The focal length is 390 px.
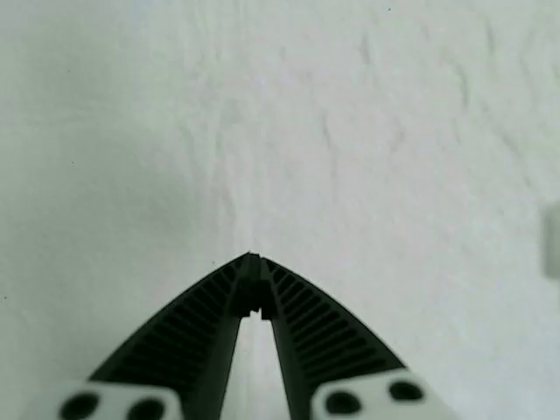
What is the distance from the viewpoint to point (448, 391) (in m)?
0.183

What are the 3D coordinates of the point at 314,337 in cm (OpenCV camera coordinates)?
(0.8, 3.0, 9.3)

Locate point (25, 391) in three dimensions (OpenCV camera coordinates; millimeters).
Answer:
(-146, 105, 227)

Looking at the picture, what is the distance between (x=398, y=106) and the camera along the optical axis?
18.3 centimetres

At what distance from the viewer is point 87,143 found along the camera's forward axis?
0.703 feet

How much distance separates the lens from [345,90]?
0.613ft

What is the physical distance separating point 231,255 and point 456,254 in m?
0.107

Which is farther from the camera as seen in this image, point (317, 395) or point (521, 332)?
point (521, 332)

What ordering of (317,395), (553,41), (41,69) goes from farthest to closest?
(41,69)
(553,41)
(317,395)

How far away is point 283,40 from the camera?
19.2 cm

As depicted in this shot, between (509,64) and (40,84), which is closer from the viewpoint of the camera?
(509,64)

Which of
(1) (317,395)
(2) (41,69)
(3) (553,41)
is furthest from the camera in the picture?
(2) (41,69)

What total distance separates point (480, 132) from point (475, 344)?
9.5 centimetres

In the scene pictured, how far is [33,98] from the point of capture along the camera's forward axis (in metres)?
0.219

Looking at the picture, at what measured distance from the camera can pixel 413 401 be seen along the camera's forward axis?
0.076 m

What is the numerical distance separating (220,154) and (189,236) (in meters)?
0.045

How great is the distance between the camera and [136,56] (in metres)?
0.207

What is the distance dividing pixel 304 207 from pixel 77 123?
13.2 centimetres

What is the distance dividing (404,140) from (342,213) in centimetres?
4.4

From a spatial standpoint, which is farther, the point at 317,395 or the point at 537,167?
the point at 537,167

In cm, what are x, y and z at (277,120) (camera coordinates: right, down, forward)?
(0.0, -4.4, 19.4)

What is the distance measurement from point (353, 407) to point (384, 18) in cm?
16.9

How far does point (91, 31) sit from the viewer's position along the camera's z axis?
8.34 inches
